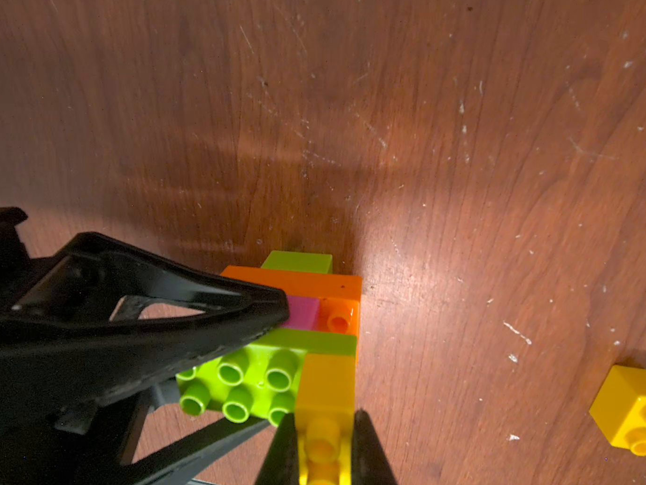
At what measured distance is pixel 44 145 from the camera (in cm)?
16.2

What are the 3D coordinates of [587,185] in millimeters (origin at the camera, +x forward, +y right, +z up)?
(126, 107, 21)

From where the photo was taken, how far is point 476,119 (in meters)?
0.124

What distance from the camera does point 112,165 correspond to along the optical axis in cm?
15.9

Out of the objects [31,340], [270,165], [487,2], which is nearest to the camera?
[31,340]

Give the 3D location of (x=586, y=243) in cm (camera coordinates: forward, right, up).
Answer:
(13.4, 11.4, -0.1)

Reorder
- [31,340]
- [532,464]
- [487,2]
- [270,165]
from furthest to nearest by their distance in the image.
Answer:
[532,464], [270,165], [487,2], [31,340]

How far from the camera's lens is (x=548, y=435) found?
0.582ft

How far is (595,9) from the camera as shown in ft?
0.350

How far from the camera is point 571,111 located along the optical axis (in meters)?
0.118

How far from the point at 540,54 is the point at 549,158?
0.036m

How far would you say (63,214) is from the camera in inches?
6.88

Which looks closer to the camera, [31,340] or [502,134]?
[31,340]

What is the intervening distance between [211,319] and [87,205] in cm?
11.5

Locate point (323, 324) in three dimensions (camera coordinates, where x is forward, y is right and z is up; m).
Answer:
(0.129, 0.000, -0.031)

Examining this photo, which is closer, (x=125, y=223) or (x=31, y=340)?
(x=31, y=340)

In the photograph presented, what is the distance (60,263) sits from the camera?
4.51 inches

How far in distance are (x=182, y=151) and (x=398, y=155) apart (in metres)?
0.098

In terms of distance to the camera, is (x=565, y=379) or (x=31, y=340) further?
(x=565, y=379)

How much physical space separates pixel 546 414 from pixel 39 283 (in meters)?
0.240

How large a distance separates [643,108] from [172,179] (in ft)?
0.639

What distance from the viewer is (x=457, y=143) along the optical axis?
12.9 centimetres

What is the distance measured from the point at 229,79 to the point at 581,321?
19.1cm
